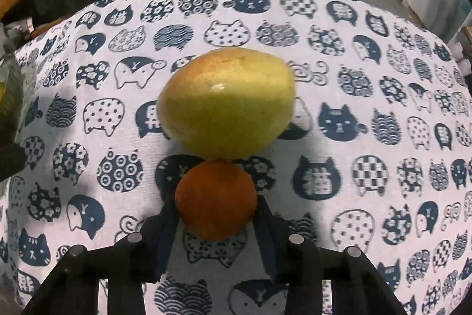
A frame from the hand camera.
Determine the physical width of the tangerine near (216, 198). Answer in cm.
4.3
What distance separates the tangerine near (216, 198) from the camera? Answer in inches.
3.7
